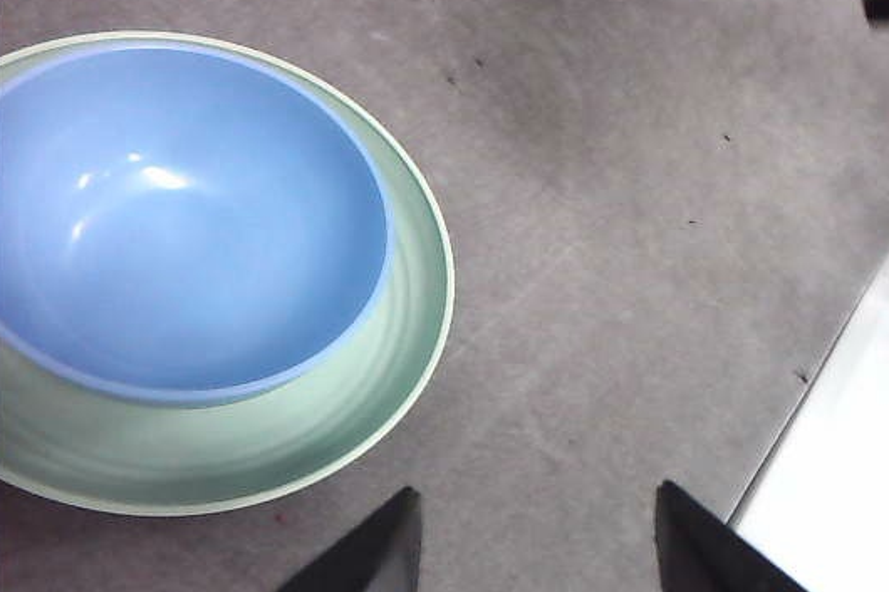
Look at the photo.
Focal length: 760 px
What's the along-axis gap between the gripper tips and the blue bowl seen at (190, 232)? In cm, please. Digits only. 17.9
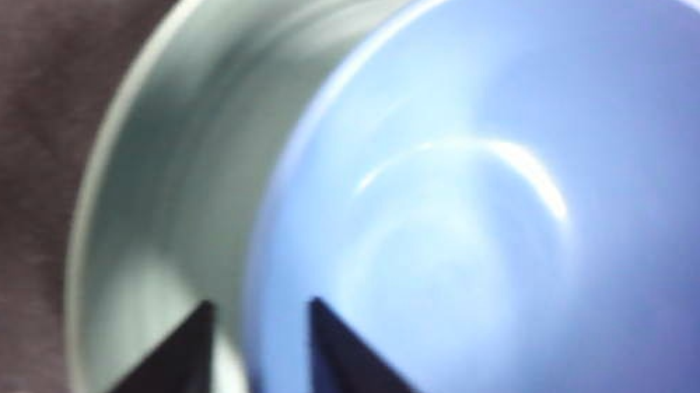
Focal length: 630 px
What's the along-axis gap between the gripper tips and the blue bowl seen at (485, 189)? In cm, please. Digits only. 4.4
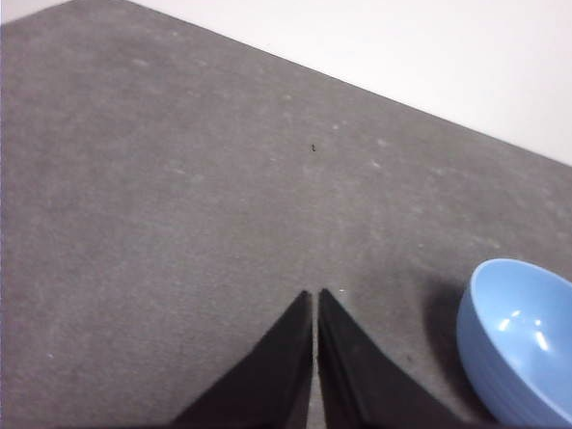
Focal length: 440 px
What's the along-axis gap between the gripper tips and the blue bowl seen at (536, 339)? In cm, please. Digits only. 15.9
